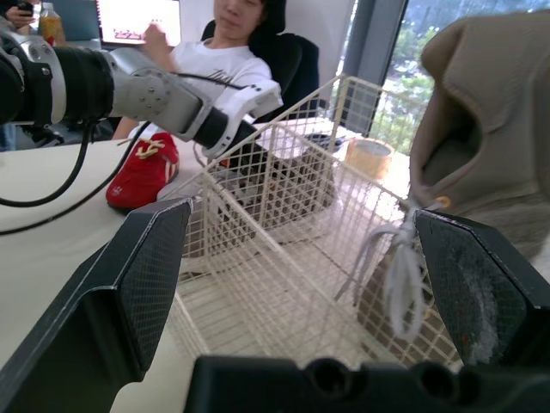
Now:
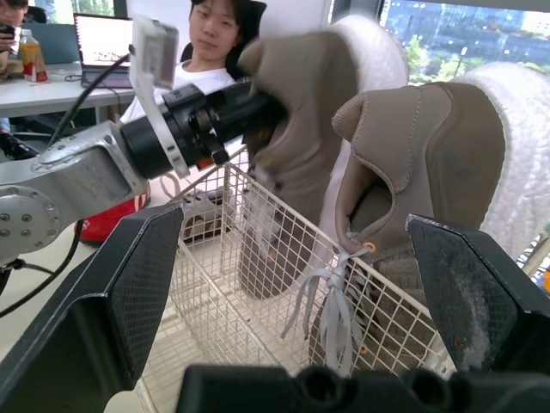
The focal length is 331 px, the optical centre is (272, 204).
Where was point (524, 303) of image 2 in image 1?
on the gripper
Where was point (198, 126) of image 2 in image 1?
moved
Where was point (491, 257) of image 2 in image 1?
on the gripper
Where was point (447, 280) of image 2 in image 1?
on the gripper
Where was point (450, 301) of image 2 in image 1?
on the gripper
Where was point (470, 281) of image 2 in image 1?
on the gripper
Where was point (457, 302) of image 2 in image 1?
on the gripper
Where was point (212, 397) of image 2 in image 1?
on the gripper
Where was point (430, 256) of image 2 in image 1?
on the gripper
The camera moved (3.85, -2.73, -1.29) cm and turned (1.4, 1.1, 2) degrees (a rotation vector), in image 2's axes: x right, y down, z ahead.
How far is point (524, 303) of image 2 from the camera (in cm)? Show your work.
Match in image 1: it moves with the camera, so can't triangulate
Estimated depth ≈ 5.9 cm
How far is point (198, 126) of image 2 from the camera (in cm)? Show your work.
Match in image 1: it moved, so can't triangulate
Estimated depth ≈ 24.0 cm
